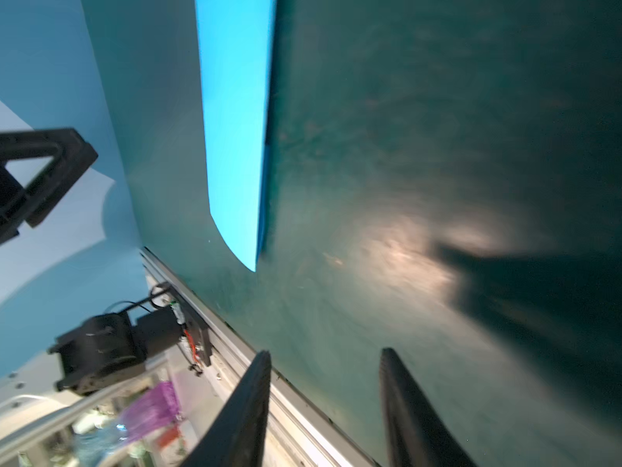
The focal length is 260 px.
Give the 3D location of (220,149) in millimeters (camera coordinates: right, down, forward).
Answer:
(-73, -65, 212)

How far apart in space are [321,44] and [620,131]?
0.108 m

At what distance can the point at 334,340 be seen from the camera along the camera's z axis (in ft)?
0.553

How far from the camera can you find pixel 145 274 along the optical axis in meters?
0.674

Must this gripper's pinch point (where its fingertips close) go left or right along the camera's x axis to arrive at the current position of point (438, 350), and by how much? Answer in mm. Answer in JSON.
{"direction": "right", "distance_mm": 54}

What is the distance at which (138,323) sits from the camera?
417mm

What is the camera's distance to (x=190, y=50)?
0.211 metres

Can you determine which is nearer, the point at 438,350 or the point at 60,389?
the point at 438,350

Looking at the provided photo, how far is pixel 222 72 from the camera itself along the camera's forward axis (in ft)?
0.591

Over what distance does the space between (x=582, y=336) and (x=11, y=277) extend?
815 mm

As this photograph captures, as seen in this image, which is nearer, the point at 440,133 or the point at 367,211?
the point at 440,133

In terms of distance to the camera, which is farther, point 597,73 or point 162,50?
point 162,50

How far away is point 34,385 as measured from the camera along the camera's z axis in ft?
1.043

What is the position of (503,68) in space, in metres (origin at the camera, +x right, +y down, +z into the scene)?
(0.057, -0.046, 0.073)

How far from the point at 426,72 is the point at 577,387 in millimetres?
108

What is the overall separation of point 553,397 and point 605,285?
0.135 ft

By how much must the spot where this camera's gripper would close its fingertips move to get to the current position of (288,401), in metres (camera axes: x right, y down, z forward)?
(-0.021, 0.092, 0.141)

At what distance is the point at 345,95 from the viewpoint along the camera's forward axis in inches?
4.54

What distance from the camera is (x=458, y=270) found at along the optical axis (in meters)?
0.100

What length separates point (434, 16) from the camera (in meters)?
0.082

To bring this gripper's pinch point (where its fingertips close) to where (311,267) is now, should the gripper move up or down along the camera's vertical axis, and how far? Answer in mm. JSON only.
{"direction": "up", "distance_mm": 25}

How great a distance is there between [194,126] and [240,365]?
249 mm

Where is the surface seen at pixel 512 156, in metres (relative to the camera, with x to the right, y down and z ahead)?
(0.062, -0.022, 0.078)

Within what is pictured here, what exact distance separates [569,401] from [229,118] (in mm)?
219

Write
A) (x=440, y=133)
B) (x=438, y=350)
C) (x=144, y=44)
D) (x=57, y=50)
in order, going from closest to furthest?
(x=440, y=133)
(x=438, y=350)
(x=144, y=44)
(x=57, y=50)

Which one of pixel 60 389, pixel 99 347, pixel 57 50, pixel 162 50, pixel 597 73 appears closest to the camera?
pixel 597 73

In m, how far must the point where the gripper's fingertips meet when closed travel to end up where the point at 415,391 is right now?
0.035
